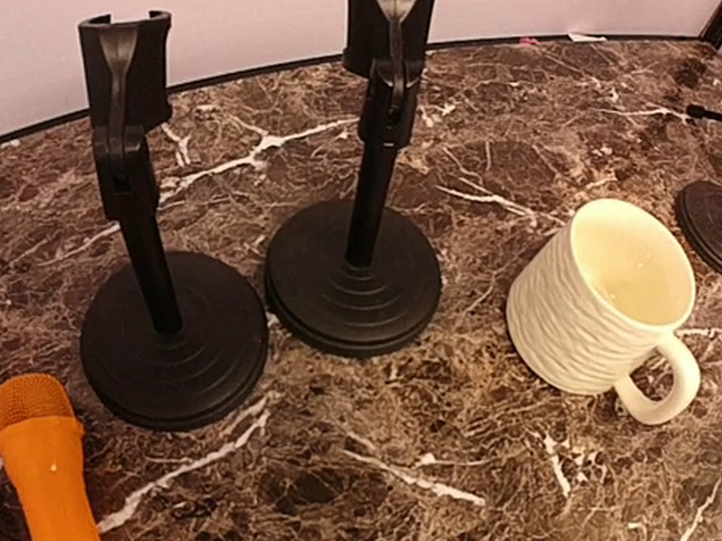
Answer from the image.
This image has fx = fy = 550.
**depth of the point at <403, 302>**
It's 32.5 cm away.

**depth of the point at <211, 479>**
It's 26.6 cm away.

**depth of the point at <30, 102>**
It's 39.2 cm away.

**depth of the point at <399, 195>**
It's 39.5 cm away.

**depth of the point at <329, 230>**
It's 34.5 cm away.

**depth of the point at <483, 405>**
It's 31.4 cm away.

